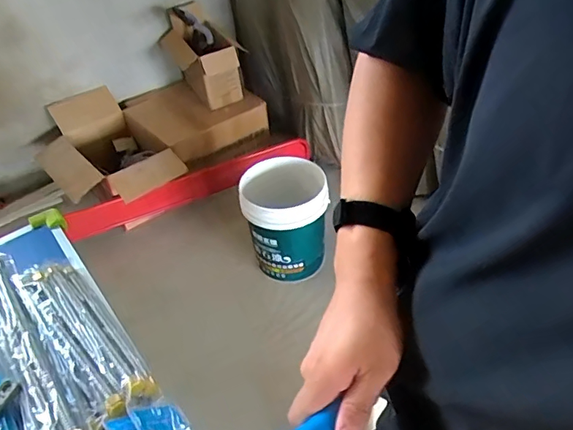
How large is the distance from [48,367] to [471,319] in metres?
0.58

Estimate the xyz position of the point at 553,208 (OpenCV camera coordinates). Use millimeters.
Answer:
(127, -3, 225)

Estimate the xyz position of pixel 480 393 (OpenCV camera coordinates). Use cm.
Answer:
(12.0, 11.0, 29.3)

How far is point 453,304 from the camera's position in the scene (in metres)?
0.32

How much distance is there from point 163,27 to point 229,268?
1.30m

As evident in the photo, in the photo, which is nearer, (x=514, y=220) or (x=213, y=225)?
(x=514, y=220)

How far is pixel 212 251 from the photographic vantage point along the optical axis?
2045 mm

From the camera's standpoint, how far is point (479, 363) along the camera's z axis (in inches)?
11.50

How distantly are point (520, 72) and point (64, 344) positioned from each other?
674 mm

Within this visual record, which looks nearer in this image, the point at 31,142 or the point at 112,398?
the point at 112,398

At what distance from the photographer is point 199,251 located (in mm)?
2032

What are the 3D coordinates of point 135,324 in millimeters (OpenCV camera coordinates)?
(-575, 416, 1799)

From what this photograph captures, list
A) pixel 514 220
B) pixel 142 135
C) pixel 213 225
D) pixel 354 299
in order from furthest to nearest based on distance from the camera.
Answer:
pixel 142 135, pixel 213 225, pixel 354 299, pixel 514 220

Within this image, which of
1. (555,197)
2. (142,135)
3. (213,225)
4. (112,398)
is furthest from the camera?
(142,135)

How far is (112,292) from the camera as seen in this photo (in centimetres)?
183.8

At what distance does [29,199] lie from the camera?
2223 mm

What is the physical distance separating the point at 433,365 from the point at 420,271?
0.238 ft

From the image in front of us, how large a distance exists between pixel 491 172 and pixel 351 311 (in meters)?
0.16

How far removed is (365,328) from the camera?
1.194ft

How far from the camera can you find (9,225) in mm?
2157

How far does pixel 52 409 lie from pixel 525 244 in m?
0.59

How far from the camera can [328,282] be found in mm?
1690

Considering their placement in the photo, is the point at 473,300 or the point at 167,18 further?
the point at 167,18
